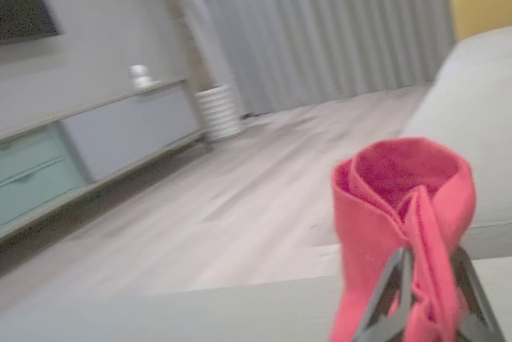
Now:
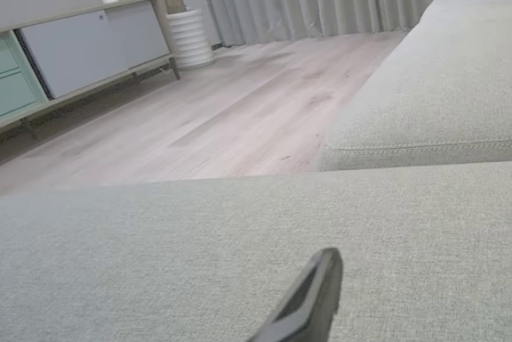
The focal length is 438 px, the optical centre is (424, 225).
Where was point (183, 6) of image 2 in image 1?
[212, 83]
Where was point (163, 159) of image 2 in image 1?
[195, 236]
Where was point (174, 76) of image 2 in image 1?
[206, 148]
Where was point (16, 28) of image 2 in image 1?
[57, 119]
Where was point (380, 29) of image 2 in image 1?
[399, 86]
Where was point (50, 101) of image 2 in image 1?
[89, 185]
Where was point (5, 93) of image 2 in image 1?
[47, 181]
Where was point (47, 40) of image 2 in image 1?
[86, 128]
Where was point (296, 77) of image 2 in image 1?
[321, 140]
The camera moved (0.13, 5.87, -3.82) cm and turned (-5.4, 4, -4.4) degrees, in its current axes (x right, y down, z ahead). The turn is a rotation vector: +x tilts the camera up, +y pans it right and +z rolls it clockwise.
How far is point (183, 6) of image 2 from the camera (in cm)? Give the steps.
Match in image 1: (212, 83)
Lens distortion: small
Corrected for the turn = (212, 83) rotated by (5.4, -4, 4.4) degrees = (178, 11)
Shift in x = 178 - 183 = -5 px, too small to triangulate
Depth ~ 298.6 cm
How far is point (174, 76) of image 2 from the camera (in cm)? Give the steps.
Match in image 1: (206, 148)
Lens distortion: small
Corrected for the turn = (206, 148) rotated by (5.4, -4, 4.4) degrees = (169, 82)
Shift in y = 82 - 76 = 6 px, too small to triangulate
Depth ~ 285.9 cm
